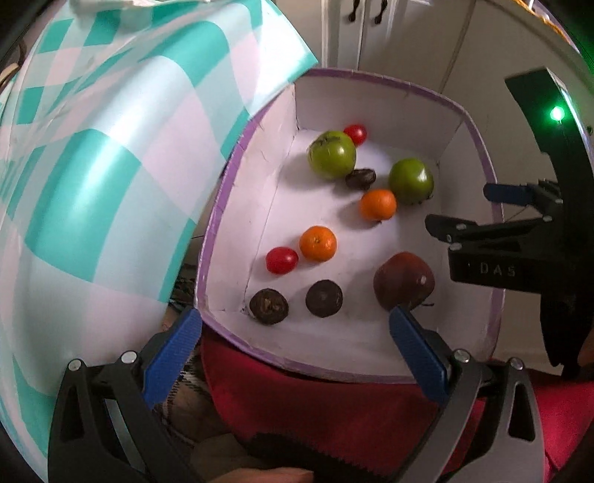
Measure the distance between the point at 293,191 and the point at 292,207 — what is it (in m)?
0.023

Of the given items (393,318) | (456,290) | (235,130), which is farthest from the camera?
(456,290)

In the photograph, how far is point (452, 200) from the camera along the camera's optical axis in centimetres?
24.8

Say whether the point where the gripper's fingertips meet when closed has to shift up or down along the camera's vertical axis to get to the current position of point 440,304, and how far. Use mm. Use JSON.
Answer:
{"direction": "down", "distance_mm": 37}

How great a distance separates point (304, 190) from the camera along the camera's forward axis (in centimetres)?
28.1

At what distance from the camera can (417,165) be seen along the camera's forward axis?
0.232 m

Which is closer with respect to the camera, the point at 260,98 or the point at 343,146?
the point at 260,98

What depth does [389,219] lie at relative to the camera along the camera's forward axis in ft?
0.799

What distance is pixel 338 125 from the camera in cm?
30.8

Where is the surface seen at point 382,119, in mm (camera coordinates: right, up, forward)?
(122, 176, 273)

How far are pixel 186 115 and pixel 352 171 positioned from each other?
0.208 m

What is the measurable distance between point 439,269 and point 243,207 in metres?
0.235

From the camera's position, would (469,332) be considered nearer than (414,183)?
Yes

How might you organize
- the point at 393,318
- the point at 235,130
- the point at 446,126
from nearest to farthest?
the point at 393,318, the point at 235,130, the point at 446,126

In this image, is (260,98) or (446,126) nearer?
(260,98)

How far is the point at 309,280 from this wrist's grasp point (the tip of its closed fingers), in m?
0.115

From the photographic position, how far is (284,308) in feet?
0.713

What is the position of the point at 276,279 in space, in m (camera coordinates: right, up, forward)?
(-0.020, -0.038, 0.244)

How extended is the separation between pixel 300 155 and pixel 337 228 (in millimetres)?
119

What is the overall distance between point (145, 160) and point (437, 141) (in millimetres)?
353

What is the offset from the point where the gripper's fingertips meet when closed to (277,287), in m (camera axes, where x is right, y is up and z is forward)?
(-0.019, -0.011, 0.110)

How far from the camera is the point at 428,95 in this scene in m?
0.210

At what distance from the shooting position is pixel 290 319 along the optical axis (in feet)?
0.759

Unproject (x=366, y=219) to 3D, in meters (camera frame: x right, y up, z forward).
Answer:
(0.085, 0.030, 0.264)

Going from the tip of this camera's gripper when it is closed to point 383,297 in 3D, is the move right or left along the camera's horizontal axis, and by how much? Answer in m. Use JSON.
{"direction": "right", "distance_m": 0.088}

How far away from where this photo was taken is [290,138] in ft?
0.984

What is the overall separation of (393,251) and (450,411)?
9.00 inches
